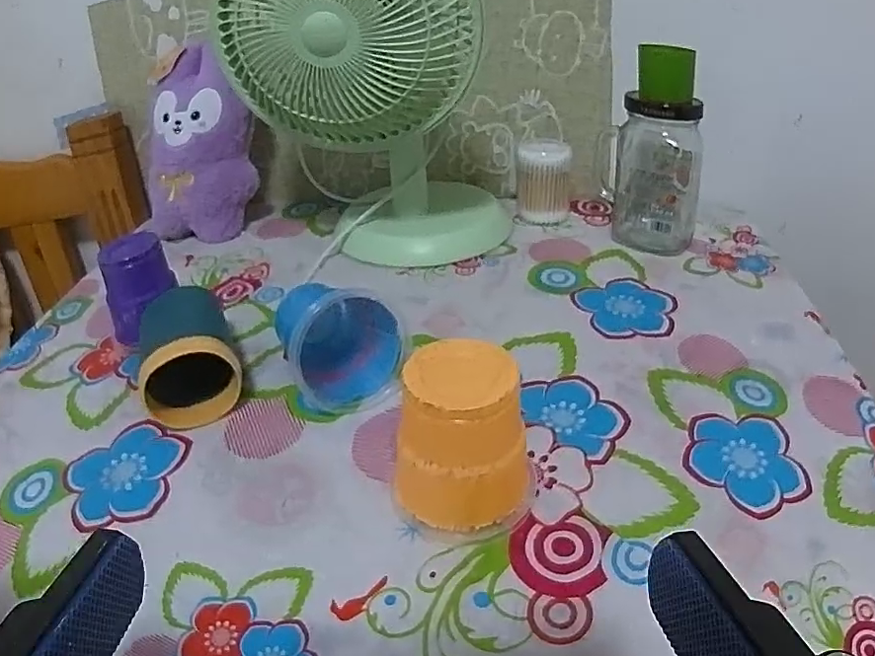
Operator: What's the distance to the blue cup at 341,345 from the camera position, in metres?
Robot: The depth of the blue cup at 341,345 is 0.419 metres.
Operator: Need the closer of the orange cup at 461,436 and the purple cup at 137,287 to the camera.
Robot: Of the orange cup at 461,436 and the purple cup at 137,287, the one in front from the camera's view is the orange cup.
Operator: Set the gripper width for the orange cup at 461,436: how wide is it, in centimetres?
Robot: The physical width of the orange cup at 461,436 comes out to 5.9 centimetres.
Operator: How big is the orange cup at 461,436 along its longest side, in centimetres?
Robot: Judging from the image, the orange cup at 461,436 is about 9.2 centimetres long.
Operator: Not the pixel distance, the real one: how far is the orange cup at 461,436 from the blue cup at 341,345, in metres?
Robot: The estimated distance from the blue cup at 341,345 to the orange cup at 461,436 is 0.178 metres.
